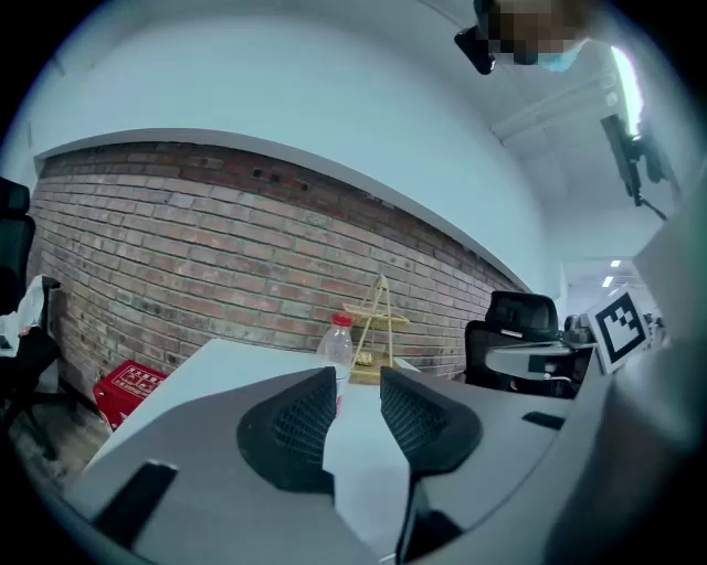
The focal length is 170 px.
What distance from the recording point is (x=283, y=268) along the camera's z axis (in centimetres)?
56.5

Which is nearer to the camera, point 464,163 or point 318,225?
point 318,225

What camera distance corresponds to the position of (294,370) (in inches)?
17.74

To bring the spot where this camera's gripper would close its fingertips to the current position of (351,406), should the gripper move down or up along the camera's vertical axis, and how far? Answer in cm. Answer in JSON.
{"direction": "down", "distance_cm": 23.4}

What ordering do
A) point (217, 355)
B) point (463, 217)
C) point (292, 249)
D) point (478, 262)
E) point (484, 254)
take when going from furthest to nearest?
point (478, 262)
point (484, 254)
point (463, 217)
point (292, 249)
point (217, 355)

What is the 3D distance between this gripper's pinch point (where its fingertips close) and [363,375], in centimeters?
38.2

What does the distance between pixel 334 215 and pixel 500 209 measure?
47.27 inches

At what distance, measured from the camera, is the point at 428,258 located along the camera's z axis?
0.81 metres

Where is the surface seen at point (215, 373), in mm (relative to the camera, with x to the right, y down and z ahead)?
(-337, 214, 306)

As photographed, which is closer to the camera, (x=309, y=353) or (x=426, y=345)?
(x=309, y=353)

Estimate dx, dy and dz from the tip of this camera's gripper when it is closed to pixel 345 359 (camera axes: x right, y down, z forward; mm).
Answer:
(-25, 71, 157)

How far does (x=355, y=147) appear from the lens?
504 mm

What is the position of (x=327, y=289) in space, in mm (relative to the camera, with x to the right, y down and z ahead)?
(-106, 18, 627)

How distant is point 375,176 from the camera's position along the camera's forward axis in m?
0.54

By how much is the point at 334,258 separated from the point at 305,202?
0.800ft

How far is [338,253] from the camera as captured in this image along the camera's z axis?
0.64 metres

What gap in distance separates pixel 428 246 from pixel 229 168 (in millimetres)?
946

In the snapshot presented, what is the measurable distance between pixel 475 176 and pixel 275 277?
1225 millimetres

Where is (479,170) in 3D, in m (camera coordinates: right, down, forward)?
(0.808, -0.747, 0.812)

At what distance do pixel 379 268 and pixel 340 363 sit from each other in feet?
1.65

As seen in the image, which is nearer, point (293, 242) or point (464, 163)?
point (293, 242)

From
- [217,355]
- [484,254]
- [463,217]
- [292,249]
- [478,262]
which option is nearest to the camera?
[217,355]

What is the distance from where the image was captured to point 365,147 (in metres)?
0.52

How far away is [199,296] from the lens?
454mm

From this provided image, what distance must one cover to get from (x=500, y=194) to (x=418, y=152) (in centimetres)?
87.5

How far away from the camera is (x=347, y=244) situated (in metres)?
0.65

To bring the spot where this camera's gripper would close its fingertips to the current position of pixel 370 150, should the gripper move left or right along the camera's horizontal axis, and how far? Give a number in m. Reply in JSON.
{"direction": "right", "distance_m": 0.048}
